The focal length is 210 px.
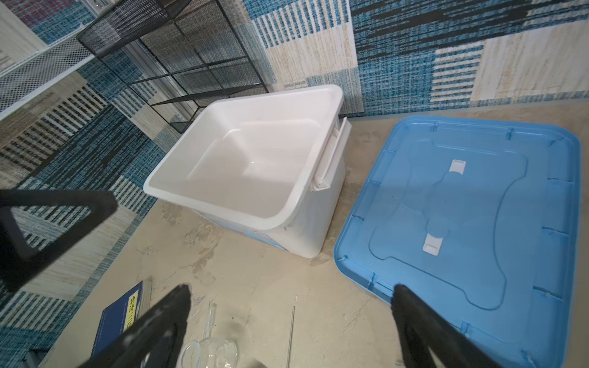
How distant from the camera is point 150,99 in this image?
2.294ft

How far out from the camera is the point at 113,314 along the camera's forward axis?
45.1 centimetres

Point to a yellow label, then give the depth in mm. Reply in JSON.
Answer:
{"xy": [132, 307], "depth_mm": 435}

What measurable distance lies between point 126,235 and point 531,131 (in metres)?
1.00

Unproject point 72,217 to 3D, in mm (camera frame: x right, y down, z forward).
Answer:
(-589, 92, 558)

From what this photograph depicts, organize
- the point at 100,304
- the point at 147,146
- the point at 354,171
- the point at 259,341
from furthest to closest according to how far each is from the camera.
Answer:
1. the point at 147,146
2. the point at 100,304
3. the point at 354,171
4. the point at 259,341

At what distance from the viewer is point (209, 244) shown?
0.47 meters

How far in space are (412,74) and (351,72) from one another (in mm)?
125

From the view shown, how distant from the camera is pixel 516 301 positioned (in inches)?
9.22

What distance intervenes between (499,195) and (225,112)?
19.48 inches

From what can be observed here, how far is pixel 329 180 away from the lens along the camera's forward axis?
0.25 m

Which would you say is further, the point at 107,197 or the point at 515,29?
the point at 515,29

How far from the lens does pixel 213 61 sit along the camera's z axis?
0.58 meters

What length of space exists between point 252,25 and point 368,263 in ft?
1.70

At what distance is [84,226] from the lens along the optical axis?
0.476ft

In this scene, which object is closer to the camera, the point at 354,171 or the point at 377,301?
the point at 377,301

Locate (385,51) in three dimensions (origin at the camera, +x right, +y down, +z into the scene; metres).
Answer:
(0.189, -0.244, 0.416)

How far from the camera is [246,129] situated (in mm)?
467
